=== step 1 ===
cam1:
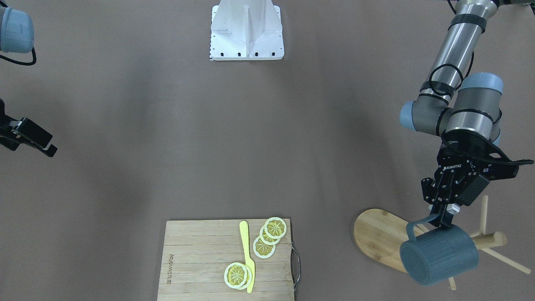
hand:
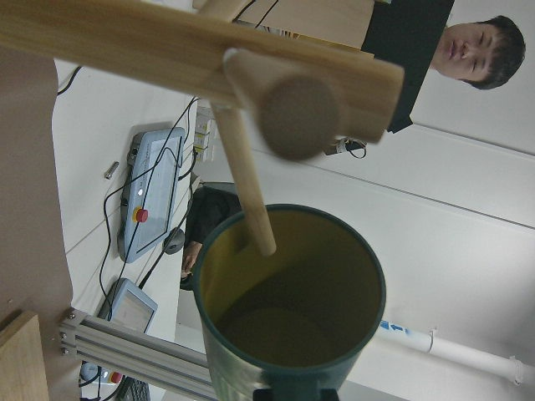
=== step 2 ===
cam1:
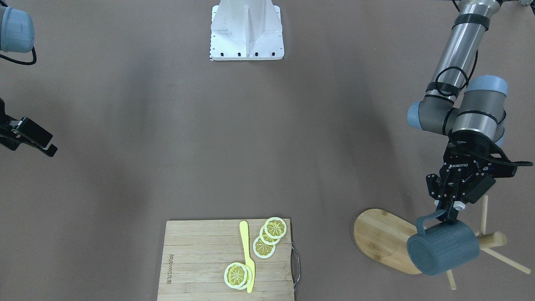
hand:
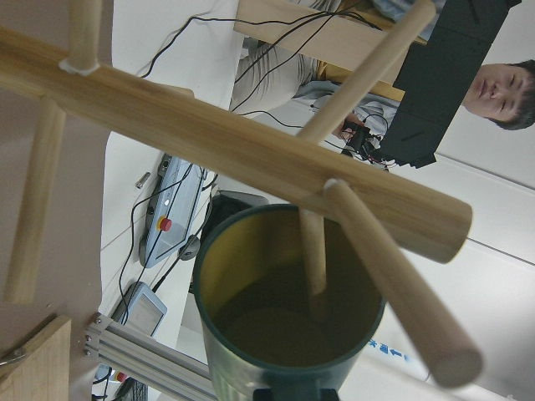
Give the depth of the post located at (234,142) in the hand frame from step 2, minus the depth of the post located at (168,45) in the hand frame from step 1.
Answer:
26 mm
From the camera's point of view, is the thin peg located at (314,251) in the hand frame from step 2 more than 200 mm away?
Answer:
no
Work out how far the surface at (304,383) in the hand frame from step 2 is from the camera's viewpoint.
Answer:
~130 mm
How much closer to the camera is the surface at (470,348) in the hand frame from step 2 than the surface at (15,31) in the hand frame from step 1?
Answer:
56 mm
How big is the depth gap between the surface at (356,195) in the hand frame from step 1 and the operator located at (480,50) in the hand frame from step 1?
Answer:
~1309 mm
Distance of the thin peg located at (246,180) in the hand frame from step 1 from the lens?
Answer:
~146 mm
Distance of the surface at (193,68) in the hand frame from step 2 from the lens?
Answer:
~805 mm
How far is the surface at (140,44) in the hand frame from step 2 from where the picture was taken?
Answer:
~599 mm
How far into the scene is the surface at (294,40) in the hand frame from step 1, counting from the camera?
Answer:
~113 mm
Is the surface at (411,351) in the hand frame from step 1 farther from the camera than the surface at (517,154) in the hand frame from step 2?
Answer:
yes
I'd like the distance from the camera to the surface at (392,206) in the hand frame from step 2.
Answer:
~132 mm
